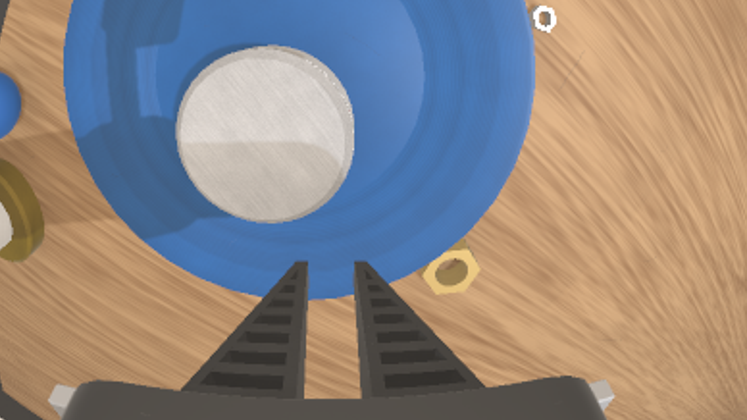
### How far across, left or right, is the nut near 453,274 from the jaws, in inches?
About 3.1 in to the right.

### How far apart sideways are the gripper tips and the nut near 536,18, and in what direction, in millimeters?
About 107 mm to the right, I think.

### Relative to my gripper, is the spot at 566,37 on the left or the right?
That's right.

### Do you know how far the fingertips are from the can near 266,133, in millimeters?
75 mm in a straight line.

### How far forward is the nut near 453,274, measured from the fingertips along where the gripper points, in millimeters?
89 mm forward.

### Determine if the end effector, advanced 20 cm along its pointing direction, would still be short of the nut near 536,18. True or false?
false

